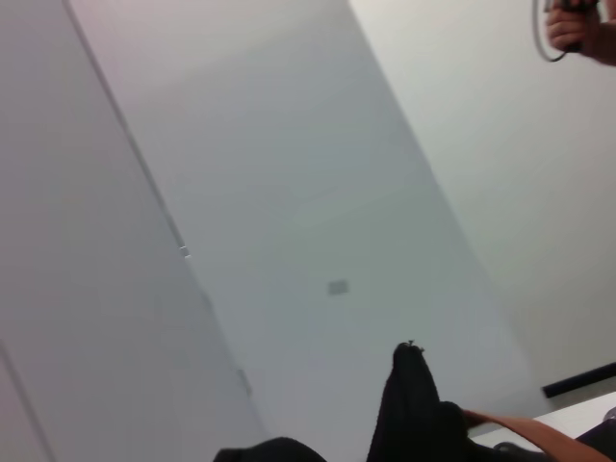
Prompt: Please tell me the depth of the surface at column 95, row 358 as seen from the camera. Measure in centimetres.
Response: 62.9 cm

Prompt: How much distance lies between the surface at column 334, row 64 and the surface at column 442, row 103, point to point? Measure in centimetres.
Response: 136.5 cm

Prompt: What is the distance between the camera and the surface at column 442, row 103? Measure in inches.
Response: 84.8 in

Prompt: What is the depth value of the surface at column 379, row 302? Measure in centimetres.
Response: 89.3 cm

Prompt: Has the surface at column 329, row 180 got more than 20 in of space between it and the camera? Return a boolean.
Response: true

